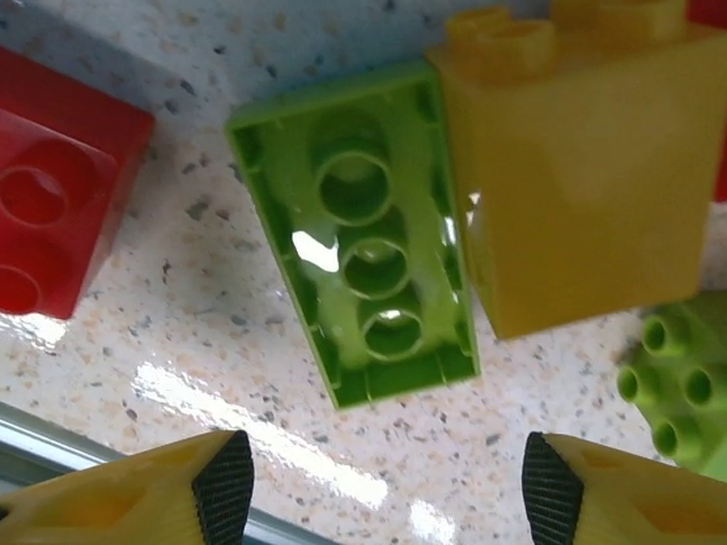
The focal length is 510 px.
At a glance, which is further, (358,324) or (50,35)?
(358,324)

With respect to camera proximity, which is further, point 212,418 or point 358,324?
point 212,418

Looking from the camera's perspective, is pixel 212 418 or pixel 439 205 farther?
pixel 212 418

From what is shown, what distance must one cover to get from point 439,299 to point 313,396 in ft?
0.143

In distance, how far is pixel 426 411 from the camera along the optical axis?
13.2cm

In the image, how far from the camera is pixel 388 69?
0.076m

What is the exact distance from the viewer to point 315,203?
8.4 cm

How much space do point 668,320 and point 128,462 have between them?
11.1 cm

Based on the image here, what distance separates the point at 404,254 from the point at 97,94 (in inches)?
2.17

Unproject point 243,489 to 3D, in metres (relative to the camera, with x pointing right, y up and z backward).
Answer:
(-0.021, -0.038, -0.090)

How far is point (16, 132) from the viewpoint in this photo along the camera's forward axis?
0.066m

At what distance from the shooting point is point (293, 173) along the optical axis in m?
0.081

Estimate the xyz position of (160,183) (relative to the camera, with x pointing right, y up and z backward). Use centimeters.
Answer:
(-3.6, 1.6, -9.1)

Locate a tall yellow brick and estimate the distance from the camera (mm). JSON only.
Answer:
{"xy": [590, 166], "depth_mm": 62}

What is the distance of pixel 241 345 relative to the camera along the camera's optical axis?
0.113 metres

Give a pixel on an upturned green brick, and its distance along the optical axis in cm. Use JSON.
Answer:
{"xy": [368, 265], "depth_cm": 9.4}

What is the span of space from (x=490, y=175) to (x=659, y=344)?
0.080m

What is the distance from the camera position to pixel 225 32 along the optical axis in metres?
0.079

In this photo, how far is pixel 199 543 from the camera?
0.070m
